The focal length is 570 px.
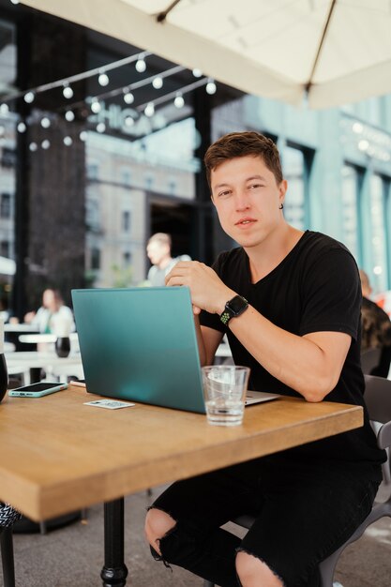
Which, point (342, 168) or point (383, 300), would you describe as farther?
point (342, 168)

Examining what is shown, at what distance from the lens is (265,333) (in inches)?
47.1

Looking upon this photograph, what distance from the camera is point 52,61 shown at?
23.2 ft

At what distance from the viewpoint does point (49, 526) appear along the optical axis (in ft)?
8.32

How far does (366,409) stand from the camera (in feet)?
4.81

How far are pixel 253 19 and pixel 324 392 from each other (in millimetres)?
1994

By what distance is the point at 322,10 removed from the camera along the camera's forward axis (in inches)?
104

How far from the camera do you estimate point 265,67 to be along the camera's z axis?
2844 millimetres

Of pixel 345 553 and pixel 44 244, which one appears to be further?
pixel 44 244

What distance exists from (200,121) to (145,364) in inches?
305

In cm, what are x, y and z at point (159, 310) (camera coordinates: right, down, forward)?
(-7, 3, 109)

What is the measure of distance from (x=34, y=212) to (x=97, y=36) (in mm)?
2404

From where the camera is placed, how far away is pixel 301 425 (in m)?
1.02

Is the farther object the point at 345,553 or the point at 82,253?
the point at 82,253

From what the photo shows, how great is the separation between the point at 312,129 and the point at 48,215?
180 inches

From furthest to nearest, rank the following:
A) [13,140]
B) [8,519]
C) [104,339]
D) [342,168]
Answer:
[342,168]
[13,140]
[8,519]
[104,339]

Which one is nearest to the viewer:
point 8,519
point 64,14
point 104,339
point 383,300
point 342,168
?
point 104,339

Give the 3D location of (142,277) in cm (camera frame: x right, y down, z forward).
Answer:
(-71, -22, 766)

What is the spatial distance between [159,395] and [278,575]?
1.35ft

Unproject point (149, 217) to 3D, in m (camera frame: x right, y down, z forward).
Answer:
(-0.63, -1.05, 7.88)

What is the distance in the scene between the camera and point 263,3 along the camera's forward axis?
98.1 inches

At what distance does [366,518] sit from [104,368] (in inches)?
26.8

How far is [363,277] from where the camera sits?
10.7 feet
